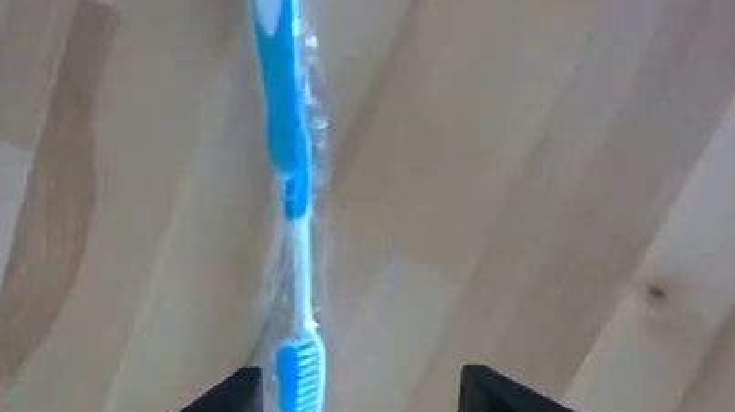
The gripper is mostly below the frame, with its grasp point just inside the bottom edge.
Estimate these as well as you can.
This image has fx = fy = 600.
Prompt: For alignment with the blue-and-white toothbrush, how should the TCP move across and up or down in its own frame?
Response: left by 2.2 centimetres, up by 7.3 centimetres

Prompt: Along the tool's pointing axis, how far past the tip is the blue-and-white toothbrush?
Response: roughly 7.7 centimetres

